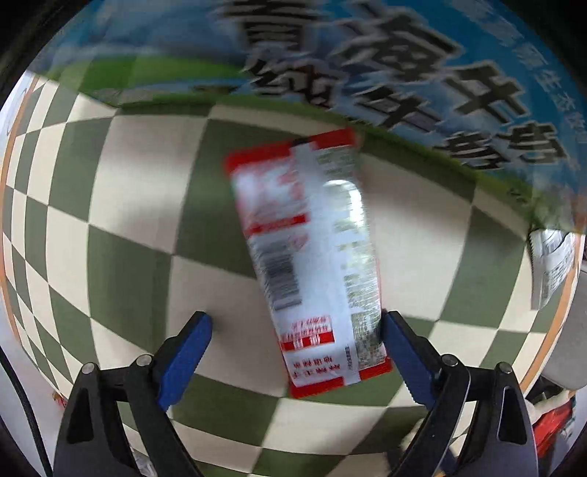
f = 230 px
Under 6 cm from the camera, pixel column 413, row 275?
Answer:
no
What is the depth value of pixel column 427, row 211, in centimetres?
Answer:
10.0 cm
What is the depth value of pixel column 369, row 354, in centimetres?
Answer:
10.4 cm
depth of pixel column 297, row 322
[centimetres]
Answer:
10.1 cm
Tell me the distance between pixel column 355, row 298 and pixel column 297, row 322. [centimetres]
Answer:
2.9 cm
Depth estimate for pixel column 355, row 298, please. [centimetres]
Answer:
10.0 cm
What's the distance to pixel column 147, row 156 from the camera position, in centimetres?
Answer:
9.5 cm
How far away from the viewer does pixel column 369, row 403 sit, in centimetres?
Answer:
11.5 cm
